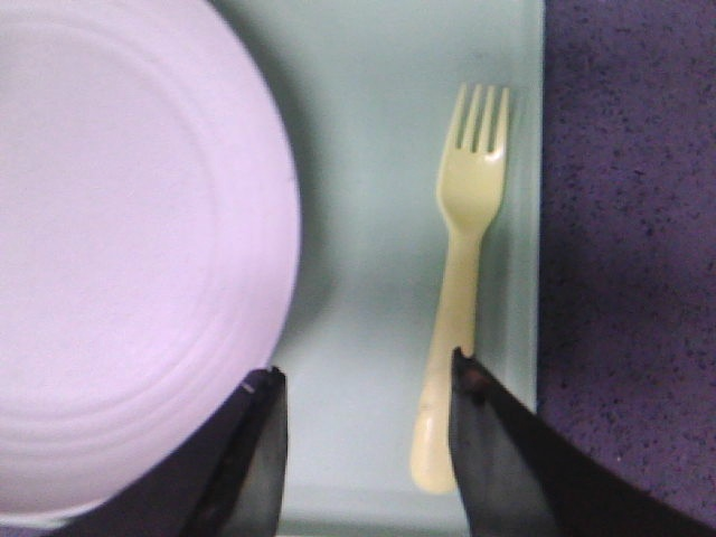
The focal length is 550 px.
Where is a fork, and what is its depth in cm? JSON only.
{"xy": [471, 176], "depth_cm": 21.5}
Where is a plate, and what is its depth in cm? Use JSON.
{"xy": [150, 200], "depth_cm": 22.4}
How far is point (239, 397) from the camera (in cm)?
9.8
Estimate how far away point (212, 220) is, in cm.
22.3
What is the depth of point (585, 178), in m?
0.22
